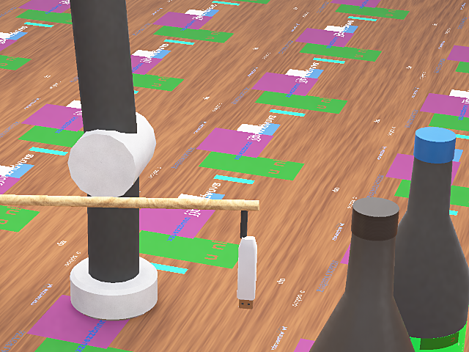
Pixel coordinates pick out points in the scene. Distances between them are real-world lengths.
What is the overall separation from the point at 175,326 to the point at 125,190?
0.15 metres

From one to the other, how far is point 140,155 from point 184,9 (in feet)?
3.65

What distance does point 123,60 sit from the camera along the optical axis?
1199mm

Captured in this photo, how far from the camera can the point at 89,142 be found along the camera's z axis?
1.21 meters

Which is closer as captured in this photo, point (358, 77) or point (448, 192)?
point (448, 192)

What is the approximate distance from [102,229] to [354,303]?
18.41 inches

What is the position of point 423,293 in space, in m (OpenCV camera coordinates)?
(0.141, 0.088, 0.958)

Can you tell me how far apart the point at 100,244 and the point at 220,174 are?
385 millimetres

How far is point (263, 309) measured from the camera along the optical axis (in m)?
1.31

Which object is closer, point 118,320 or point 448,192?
point 448,192

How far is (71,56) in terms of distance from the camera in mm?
2043

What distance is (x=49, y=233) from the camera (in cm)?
145.7

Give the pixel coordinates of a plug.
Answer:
(247,272)

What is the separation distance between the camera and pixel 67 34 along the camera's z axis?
2150mm

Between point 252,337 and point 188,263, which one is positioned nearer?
point 252,337

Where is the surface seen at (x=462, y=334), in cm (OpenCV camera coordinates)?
(17.5, 12.2, 99.0)

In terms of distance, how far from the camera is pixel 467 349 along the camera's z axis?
1250 millimetres

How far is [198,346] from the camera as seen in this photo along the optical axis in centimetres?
124.0
